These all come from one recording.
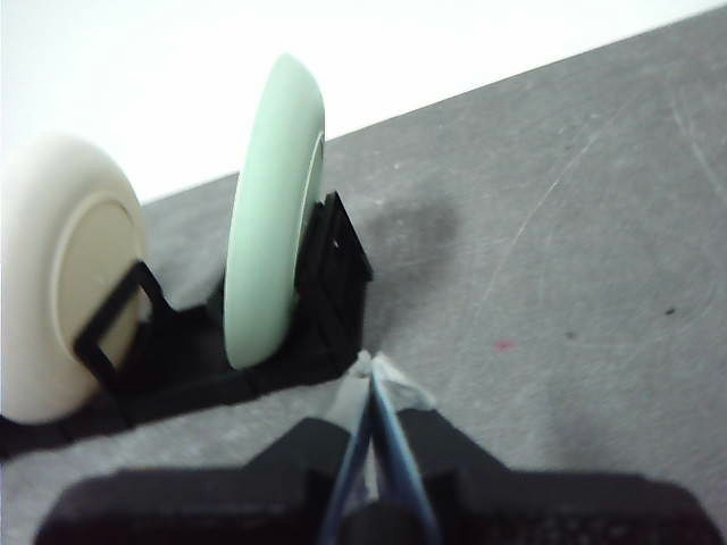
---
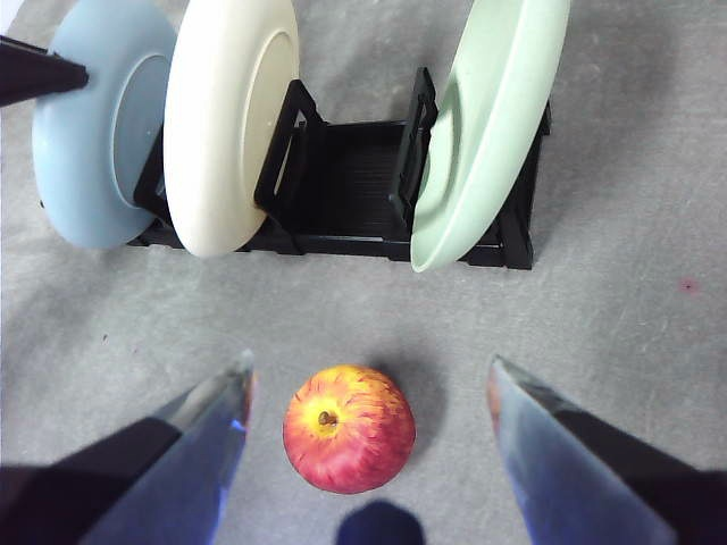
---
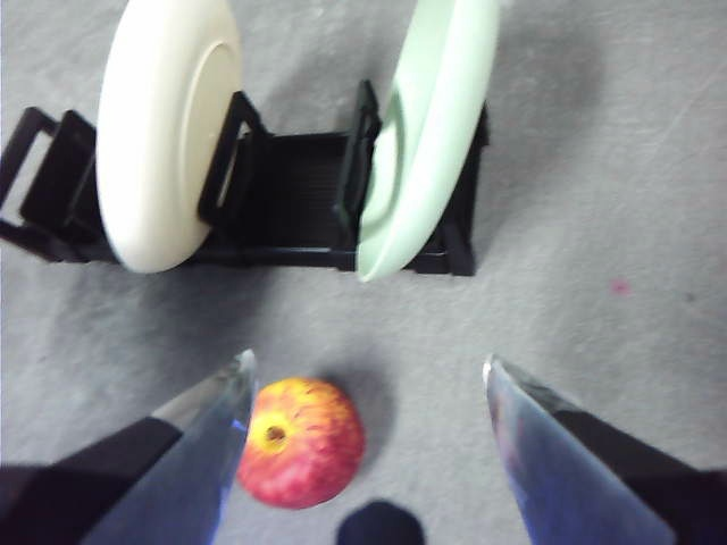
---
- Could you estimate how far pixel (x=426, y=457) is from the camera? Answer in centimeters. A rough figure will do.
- around 31 cm
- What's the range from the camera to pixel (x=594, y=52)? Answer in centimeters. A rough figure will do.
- around 38 cm
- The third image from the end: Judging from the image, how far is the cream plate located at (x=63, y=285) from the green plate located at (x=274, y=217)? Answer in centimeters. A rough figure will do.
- around 16 cm
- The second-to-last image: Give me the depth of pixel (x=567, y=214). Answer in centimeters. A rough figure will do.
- around 34 cm
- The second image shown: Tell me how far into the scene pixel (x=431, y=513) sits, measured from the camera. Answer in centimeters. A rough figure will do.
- around 30 cm
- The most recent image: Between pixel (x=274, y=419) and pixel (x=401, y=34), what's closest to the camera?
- pixel (x=274, y=419)
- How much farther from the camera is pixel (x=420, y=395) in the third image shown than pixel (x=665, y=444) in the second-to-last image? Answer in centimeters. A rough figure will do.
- 5 cm
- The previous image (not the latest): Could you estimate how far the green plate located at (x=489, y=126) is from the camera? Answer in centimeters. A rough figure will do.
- around 20 cm
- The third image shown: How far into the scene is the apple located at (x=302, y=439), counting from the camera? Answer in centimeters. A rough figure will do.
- around 27 cm
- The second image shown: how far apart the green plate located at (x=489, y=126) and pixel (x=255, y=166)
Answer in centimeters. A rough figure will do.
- around 18 cm
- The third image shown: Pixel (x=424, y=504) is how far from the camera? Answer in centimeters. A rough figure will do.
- around 30 cm
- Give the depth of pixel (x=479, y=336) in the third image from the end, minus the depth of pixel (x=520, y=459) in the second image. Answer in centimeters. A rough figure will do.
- 20 cm
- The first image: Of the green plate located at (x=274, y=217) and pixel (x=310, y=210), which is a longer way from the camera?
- pixel (x=310, y=210)
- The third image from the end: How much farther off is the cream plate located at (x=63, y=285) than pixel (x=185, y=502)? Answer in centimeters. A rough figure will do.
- around 27 cm
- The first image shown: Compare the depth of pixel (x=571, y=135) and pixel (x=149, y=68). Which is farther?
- pixel (x=149, y=68)
